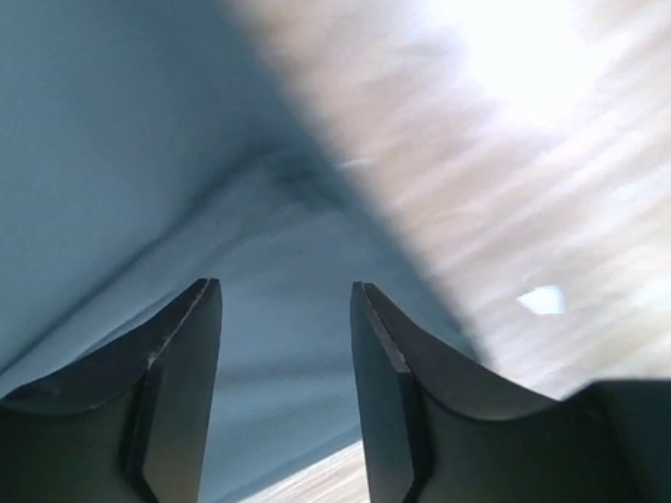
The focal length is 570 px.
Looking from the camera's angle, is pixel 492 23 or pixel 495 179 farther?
pixel 495 179

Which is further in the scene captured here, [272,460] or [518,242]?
[272,460]

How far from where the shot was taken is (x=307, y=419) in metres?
0.23

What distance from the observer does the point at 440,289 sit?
208mm

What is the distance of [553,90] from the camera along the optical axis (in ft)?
0.57

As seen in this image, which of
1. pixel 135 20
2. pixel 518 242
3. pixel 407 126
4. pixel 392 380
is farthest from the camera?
pixel 518 242

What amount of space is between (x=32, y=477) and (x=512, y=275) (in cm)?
18.1

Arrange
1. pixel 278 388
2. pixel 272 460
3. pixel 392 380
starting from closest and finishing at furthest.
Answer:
pixel 392 380 < pixel 278 388 < pixel 272 460

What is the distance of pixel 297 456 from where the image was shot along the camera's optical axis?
245 mm

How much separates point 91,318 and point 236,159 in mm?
84

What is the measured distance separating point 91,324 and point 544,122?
17.2 centimetres

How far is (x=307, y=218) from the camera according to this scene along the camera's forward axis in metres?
0.19

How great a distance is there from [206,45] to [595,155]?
127 mm

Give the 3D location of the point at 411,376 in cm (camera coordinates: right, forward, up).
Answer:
(1.1, 8.7, -1.9)

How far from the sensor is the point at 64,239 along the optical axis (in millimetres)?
188

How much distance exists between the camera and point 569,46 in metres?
0.17

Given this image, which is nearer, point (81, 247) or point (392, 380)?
point (392, 380)

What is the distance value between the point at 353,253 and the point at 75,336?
0.11 meters

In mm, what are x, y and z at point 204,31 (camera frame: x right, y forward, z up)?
(-38, 158, 64)

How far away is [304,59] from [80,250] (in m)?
0.10

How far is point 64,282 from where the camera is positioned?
19.6 cm

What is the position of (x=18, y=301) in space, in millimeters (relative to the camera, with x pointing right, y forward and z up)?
(-116, 199, -18)

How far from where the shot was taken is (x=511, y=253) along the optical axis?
20.3 centimetres
